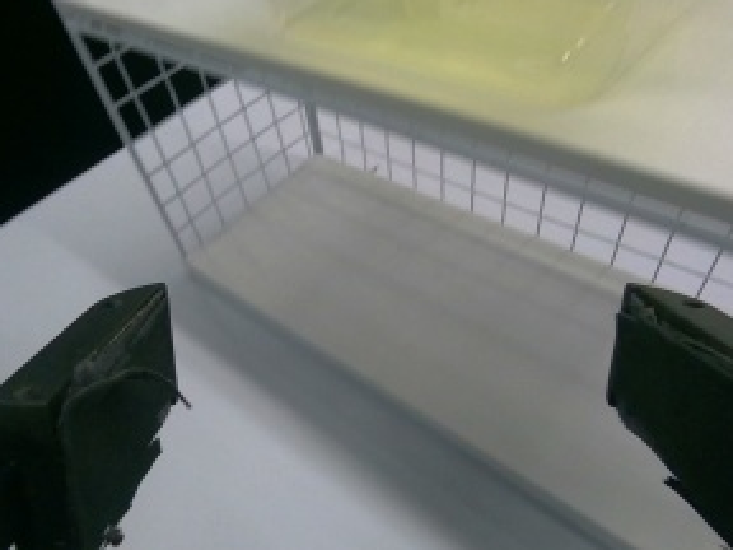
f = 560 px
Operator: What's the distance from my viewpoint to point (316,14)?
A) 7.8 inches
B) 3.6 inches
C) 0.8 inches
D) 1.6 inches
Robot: A
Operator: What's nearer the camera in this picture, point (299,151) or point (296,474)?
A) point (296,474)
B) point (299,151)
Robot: A
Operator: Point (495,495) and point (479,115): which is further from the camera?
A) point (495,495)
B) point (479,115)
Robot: A
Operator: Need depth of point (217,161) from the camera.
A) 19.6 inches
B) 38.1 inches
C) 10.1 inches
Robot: A
